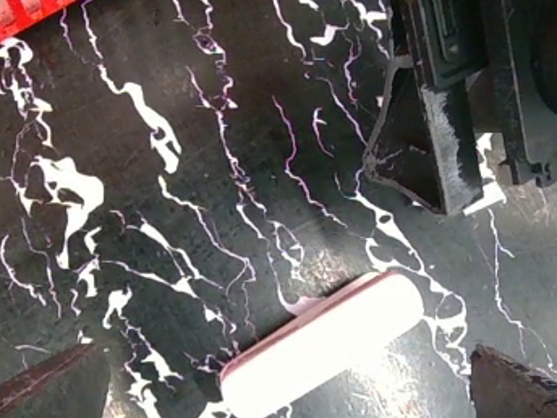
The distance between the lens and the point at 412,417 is 337 millimetres.
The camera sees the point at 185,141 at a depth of 344 millimetres.
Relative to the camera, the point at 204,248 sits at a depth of 336 millimetres.
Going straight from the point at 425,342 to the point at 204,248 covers 132 millimetres.
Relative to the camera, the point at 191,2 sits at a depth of 357 millimetres.
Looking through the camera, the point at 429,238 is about 355 millimetres away.
